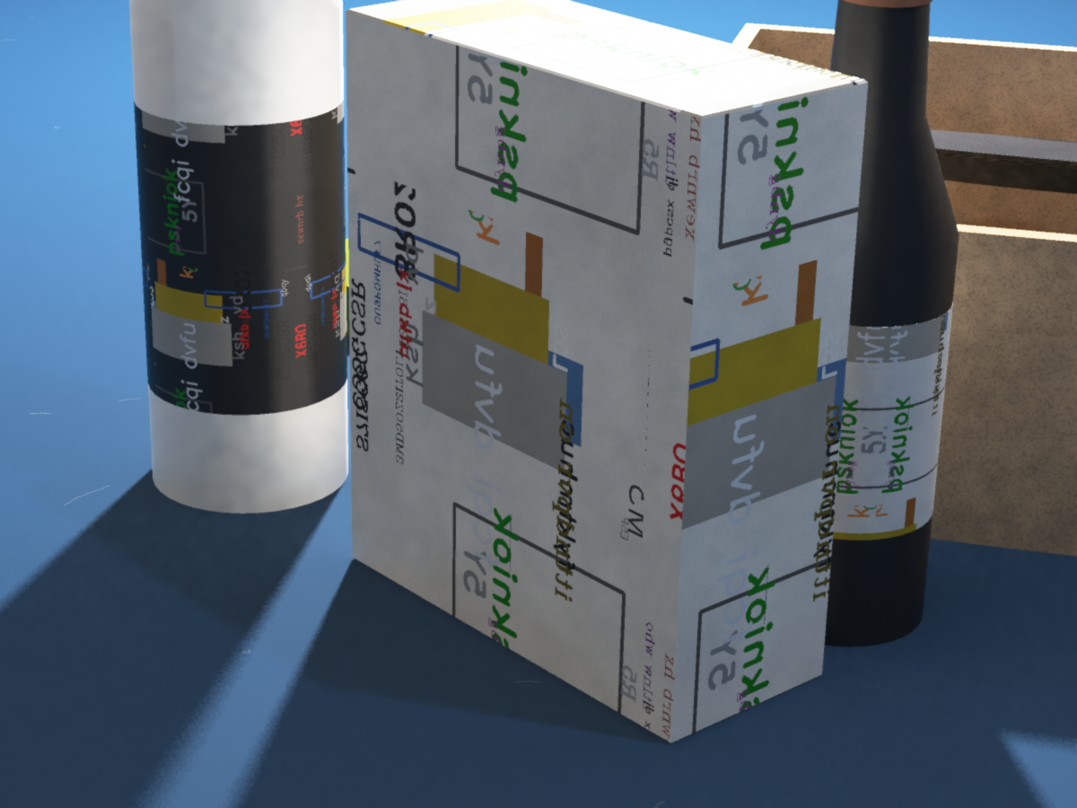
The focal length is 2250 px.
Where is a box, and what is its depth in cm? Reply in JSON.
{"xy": [601, 341], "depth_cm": 67.6}
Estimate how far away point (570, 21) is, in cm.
72.4
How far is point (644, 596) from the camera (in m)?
0.69
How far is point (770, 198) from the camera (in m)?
0.65
